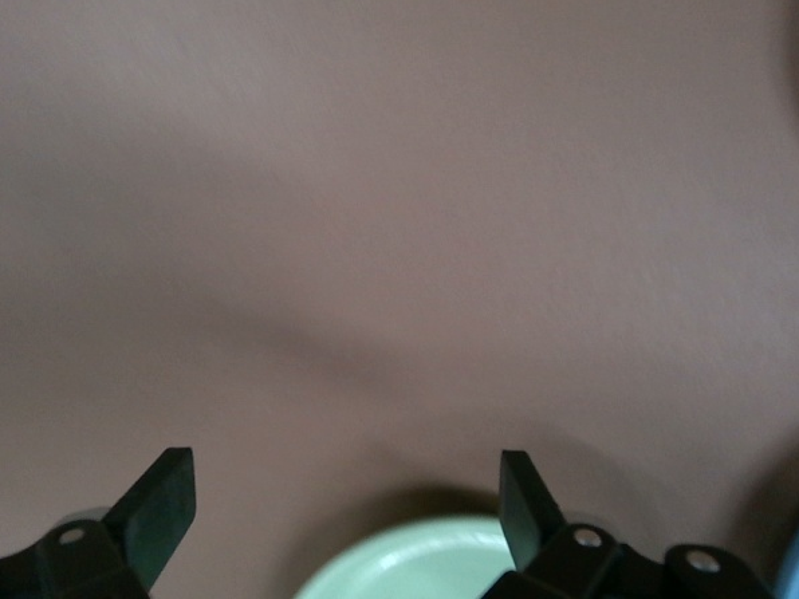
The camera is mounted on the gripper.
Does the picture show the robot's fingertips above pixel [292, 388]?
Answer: No.
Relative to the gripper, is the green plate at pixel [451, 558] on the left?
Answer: no
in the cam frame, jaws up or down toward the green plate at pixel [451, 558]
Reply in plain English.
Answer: For pointing at the green plate at pixel [451, 558], the required shift in the wrist image is down.
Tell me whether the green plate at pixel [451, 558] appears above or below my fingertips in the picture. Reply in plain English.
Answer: The green plate at pixel [451, 558] appears below the fingertips in the picture.
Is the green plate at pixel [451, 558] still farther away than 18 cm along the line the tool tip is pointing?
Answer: no
